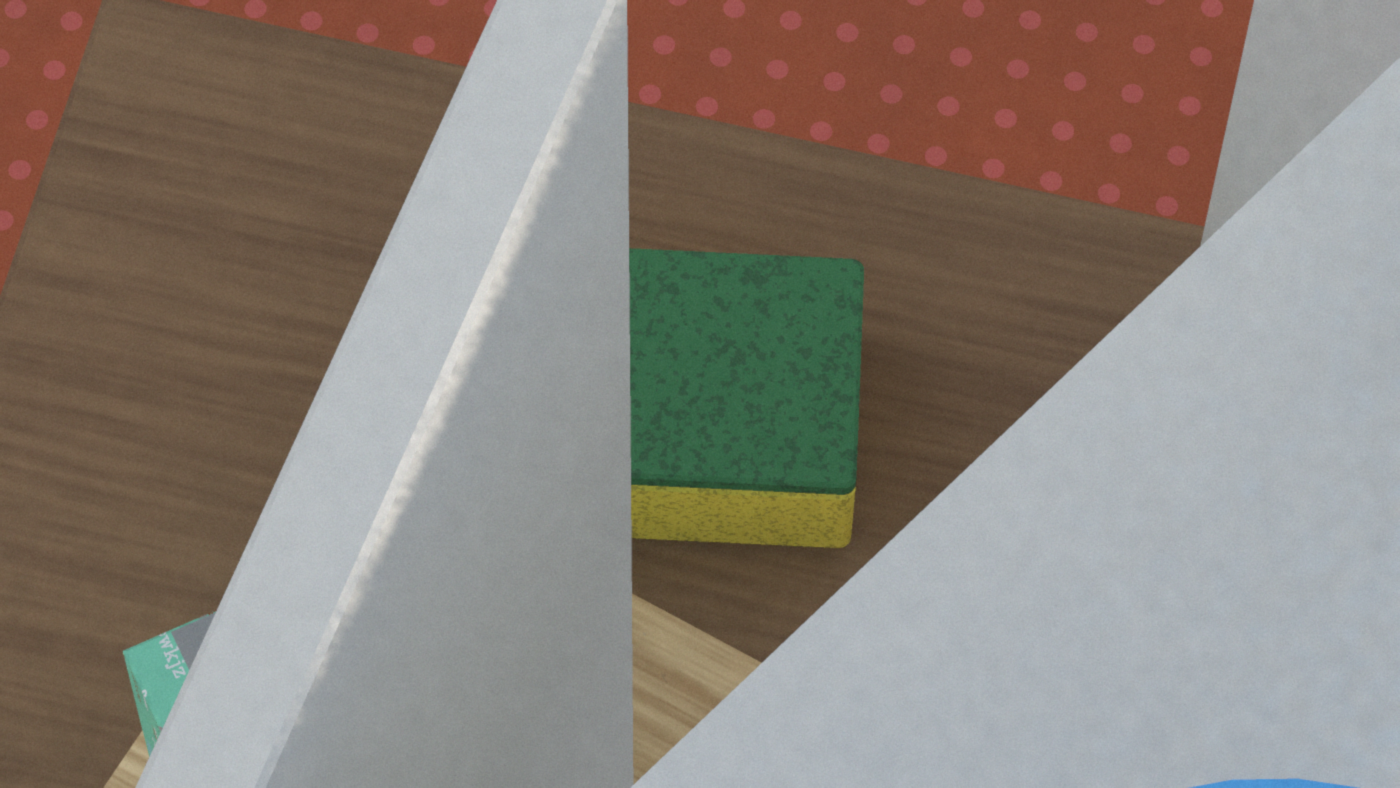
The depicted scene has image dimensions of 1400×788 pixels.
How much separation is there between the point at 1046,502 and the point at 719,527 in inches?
25.85

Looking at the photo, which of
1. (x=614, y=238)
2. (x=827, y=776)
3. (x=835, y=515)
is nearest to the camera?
(x=827, y=776)

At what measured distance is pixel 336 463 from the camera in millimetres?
575

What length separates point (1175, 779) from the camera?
0.558m

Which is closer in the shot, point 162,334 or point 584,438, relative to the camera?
point 584,438

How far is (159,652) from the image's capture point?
1.083 meters

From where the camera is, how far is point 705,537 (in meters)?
1.235

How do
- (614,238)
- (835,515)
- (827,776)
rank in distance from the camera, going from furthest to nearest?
(835,515), (614,238), (827,776)

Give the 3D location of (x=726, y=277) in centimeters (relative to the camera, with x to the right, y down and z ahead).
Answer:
(0.7, -3.0, 122.9)

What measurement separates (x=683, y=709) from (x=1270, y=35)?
0.227 m

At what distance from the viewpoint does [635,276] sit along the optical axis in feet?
4.031

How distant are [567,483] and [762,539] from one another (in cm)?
55.0

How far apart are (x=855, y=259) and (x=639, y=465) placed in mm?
80

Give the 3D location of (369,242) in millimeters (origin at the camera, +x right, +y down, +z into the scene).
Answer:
(-87, -40, 1277)

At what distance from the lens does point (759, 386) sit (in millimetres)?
1215

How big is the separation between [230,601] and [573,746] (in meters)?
0.210

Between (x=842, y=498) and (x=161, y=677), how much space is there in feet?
0.676

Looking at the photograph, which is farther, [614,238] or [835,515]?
[835,515]

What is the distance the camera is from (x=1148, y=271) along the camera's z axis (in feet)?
4.184

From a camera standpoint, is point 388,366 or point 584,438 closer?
point 388,366

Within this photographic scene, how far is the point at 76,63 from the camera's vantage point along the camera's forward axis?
2371 millimetres

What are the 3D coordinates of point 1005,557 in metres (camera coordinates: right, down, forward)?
(0.036, 0.019, 0.570)

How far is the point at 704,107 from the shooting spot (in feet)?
7.754
